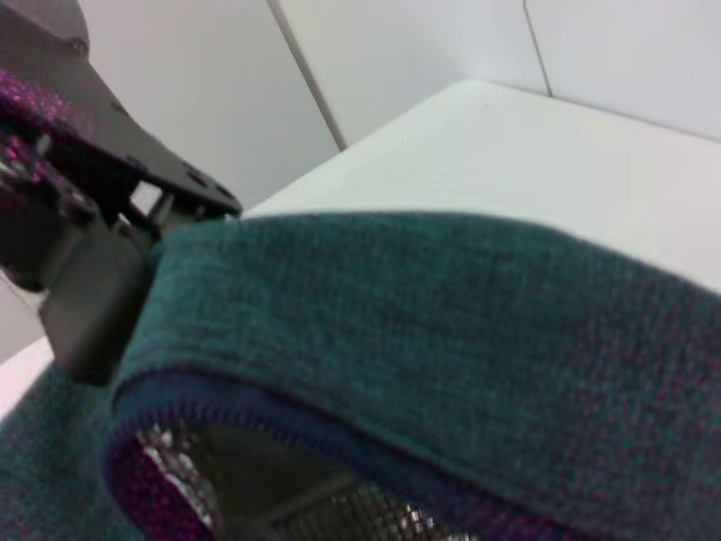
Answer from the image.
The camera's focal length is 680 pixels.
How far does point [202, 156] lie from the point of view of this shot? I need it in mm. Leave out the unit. 1546
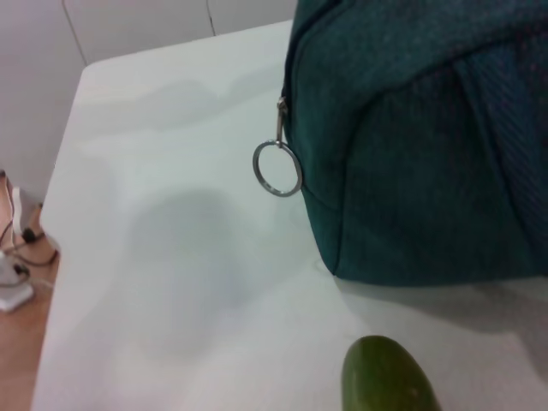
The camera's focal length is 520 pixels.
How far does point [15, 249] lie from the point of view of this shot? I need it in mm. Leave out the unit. 1627
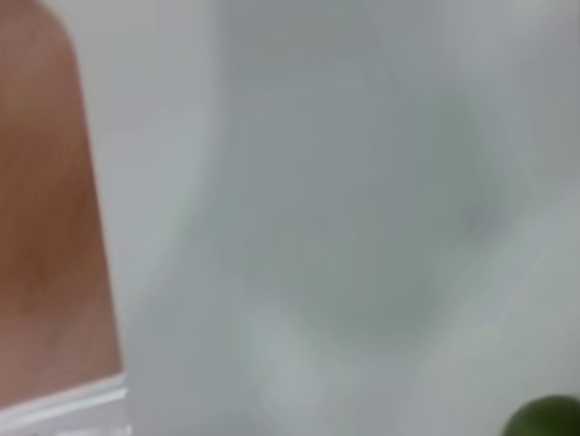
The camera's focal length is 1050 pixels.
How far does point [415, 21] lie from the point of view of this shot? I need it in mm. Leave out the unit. 335
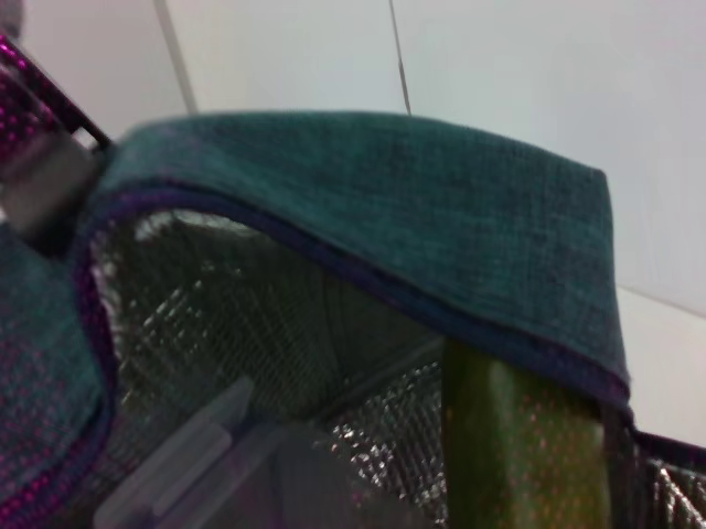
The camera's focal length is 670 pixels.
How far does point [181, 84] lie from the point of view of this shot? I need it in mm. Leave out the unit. 1395
